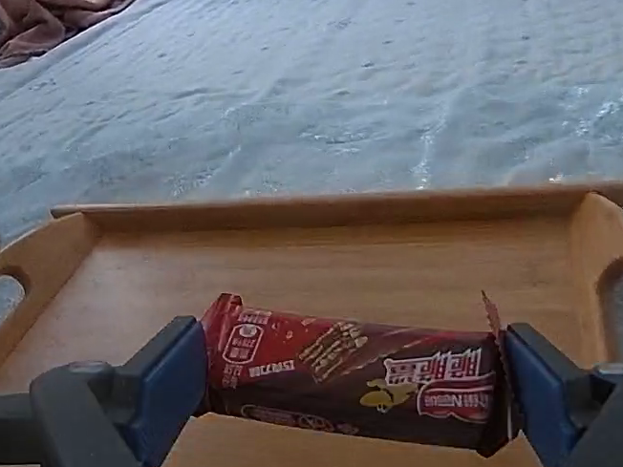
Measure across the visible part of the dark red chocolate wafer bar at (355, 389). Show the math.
Physical span ≈ 2.3 cm
Opposite edges: (349, 434), (365, 322)
Apparent span = √((365 - 349)² + (434 - 322)²) = 113 px
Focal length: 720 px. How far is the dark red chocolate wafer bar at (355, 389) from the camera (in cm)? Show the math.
Depth = focal length · physical span / apparent span = 720 · 2.3 / 113 = 14.7 cm
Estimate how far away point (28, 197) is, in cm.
50.9
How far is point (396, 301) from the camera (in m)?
0.350
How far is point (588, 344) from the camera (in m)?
0.295
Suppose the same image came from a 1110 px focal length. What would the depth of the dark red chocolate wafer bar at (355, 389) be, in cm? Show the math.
Depth = focal length · physical span / apparent span = 1110 · 2.3 / 113 = 22.6 cm
